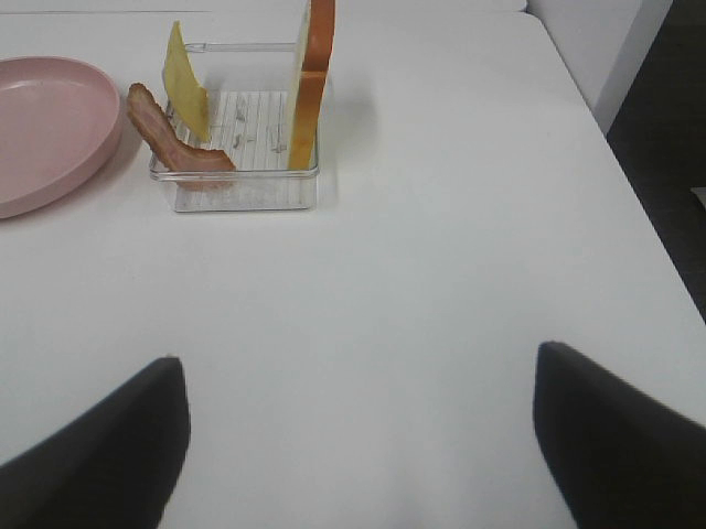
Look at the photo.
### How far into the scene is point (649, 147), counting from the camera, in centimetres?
approx. 172.7 centimetres

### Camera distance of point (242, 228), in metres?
approx. 0.460 metres

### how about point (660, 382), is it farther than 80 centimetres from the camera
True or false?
false

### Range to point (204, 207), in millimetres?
approx. 467 millimetres

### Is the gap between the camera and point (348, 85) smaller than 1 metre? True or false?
true

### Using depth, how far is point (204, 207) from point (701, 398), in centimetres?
approx. 39.4 centimetres

